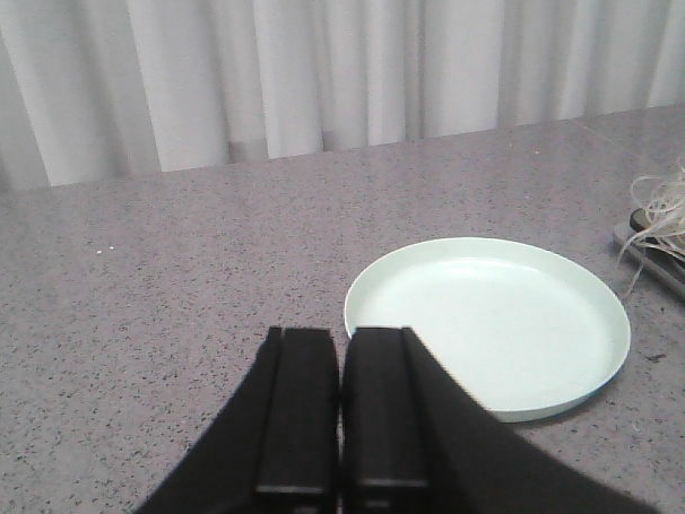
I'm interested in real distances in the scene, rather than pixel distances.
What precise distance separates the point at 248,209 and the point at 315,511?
1.702 ft

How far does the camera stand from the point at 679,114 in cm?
72.4

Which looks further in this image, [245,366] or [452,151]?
[452,151]

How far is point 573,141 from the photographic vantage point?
669mm

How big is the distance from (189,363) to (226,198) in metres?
0.264

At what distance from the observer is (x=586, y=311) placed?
387 mm

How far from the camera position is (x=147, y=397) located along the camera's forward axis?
356 mm

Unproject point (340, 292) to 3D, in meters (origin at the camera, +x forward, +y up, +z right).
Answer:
(0.439, -0.028, -0.001)

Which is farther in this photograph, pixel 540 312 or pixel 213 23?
pixel 213 23

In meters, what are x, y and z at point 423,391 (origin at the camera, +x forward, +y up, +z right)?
(0.087, -0.021, 0.013)

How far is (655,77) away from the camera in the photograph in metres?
0.746

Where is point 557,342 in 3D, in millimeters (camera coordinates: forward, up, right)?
(367, -56, 141)

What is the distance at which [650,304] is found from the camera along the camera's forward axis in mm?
397

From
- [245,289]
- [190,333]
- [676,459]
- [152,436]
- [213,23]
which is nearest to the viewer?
[676,459]

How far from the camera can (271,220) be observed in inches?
21.65

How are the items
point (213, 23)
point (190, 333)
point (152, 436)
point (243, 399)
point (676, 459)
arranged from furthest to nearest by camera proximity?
1. point (213, 23)
2. point (190, 333)
3. point (152, 436)
4. point (676, 459)
5. point (243, 399)

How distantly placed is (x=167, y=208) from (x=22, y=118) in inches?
8.73

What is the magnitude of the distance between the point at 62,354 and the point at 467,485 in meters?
0.397

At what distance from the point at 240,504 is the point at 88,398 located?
33.4 cm

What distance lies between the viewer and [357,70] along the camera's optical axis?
0.679 m

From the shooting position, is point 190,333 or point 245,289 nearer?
point 190,333

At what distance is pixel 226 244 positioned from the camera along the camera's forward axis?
0.517m

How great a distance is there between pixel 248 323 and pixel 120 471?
0.437 feet
